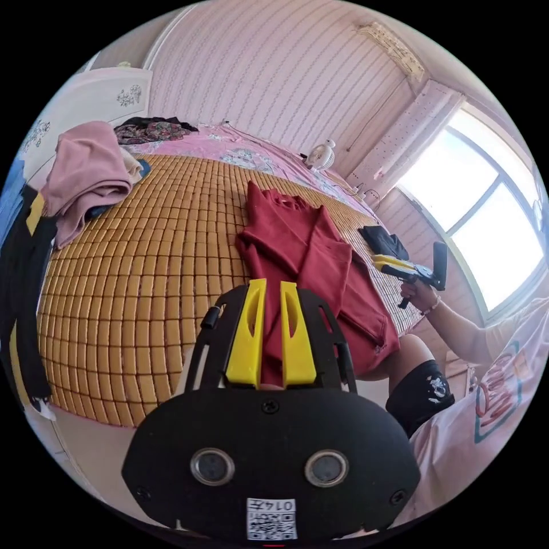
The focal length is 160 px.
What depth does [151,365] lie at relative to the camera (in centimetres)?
17.9

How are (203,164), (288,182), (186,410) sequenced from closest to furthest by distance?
(186,410) < (203,164) < (288,182)

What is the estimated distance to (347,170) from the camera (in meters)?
1.997

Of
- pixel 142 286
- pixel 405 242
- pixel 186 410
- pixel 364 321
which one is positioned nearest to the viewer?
pixel 186 410

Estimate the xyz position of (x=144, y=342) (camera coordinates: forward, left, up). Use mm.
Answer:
(191, 210, -101)

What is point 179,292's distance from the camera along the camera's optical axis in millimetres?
263

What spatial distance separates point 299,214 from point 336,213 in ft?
1.184

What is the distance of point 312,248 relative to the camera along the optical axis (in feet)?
1.616

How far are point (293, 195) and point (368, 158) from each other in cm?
212.0

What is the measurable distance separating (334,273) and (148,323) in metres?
0.480

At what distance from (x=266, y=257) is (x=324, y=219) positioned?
375mm

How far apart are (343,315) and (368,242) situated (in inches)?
24.47

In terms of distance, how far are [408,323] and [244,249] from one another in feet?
2.544

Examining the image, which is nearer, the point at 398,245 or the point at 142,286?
the point at 142,286

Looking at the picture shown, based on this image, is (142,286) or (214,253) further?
(214,253)

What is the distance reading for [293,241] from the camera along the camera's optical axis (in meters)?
0.474

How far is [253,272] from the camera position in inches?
13.49

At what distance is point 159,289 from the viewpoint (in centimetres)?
24.6

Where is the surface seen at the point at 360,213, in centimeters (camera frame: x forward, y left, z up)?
(112.0, -66.7, 52.6)

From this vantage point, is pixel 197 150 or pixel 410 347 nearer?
pixel 410 347

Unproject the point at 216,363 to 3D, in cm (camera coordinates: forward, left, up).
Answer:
(6.4, 2.7, -3.8)

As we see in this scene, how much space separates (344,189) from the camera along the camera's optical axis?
4.483 ft

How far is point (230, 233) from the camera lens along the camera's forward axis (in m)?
0.397
